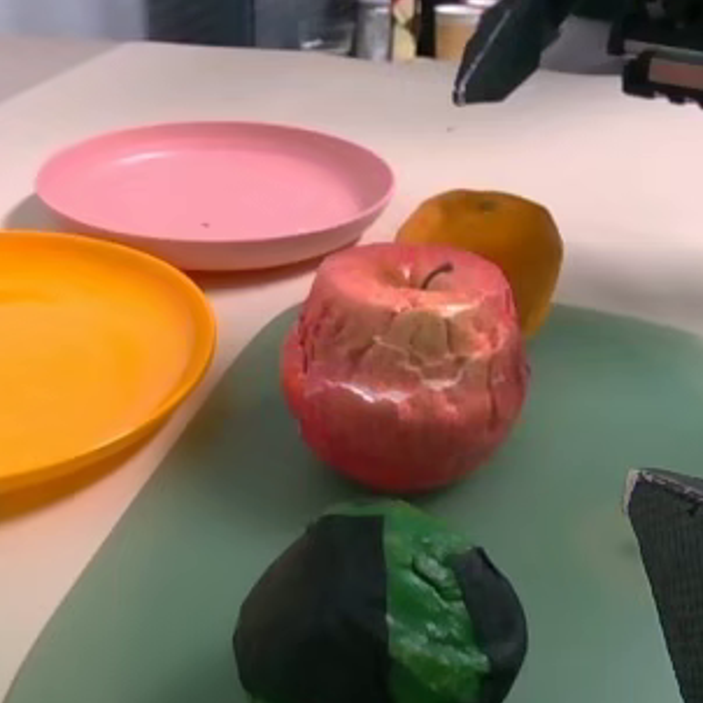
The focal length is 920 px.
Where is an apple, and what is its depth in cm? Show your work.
Position in the image: (406, 366)
Edges: (282, 368), (527, 368)
Apparent span = 527 − 282 = 245 px
True span ≈ 7.4 cm
Distance = focal length × true span ÷ apparent span = 920 × 7.4 ÷ 245 = 27.8 cm
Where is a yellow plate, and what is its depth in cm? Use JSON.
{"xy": [15, 354], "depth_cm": 37.4}
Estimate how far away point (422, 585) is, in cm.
18.6
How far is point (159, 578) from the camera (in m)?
0.27
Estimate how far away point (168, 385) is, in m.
0.34
